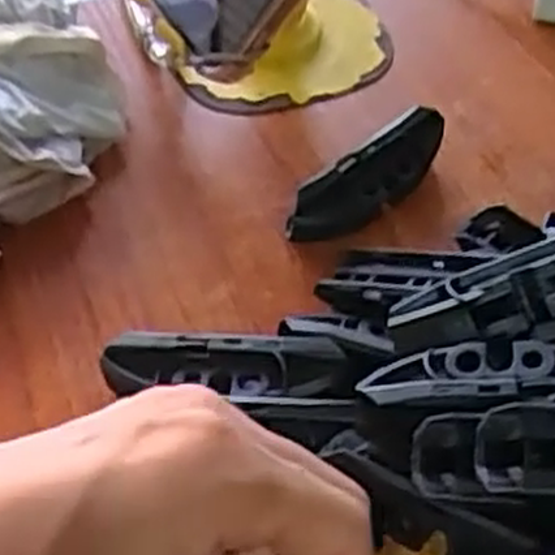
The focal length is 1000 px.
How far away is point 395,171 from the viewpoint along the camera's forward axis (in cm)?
34.5

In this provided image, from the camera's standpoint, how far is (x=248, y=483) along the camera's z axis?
7.59 inches

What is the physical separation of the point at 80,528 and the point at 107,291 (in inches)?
6.12

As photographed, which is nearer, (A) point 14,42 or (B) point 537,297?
(B) point 537,297

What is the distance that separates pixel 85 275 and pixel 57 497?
0.512 ft

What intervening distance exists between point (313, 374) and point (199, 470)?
3.82 inches

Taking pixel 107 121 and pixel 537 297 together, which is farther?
pixel 107 121

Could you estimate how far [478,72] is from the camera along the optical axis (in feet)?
1.340

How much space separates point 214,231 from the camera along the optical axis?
1.135 feet

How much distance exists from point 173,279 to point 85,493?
0.152 metres

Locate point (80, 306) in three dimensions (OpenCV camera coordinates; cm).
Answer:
(-6.4, 1.0, 33.0)

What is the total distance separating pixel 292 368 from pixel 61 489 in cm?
10.6

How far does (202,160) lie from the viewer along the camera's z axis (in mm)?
378

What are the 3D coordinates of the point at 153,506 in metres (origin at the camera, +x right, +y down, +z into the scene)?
(-0.023, 0.042, 0.186)

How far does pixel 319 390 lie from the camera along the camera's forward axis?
0.919 ft

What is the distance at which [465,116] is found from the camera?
391 millimetres

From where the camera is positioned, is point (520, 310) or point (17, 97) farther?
point (17, 97)

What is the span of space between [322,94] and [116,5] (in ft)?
0.326

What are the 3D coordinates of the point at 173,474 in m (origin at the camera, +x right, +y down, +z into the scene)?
(-0.019, 0.037, 0.188)

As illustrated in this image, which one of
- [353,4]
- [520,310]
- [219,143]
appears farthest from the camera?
[353,4]

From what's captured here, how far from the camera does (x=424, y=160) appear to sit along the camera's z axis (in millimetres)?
352

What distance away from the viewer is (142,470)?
0.619 feet

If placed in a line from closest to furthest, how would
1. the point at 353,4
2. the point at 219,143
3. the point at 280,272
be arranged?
the point at 280,272, the point at 219,143, the point at 353,4
